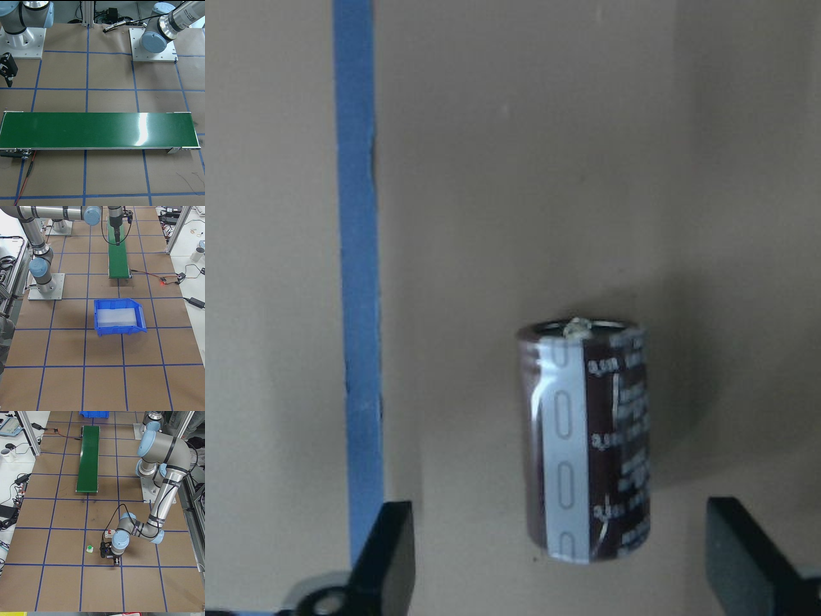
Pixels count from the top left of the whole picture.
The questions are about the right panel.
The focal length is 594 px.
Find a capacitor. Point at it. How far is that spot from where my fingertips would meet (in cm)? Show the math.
Where the fingertips would meet: pixel (556, 523), depth ≈ 16.0 cm
Capacitor: pixel (591, 444), depth ≈ 12.8 cm
Forward = object depth - fingertip depth = 12.8 - 16.0 = -3.2 cm
Right of the fingertips ≈ 0.5 cm
Down from the fingertips ≈ -2.9 cm
Total distance = √(forward² + right² + down²) = √((-3.2)² + 0.5² + (-2.9)²) = 4.3 cm
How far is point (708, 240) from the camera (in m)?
0.150
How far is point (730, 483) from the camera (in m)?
0.160
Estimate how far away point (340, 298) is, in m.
0.157
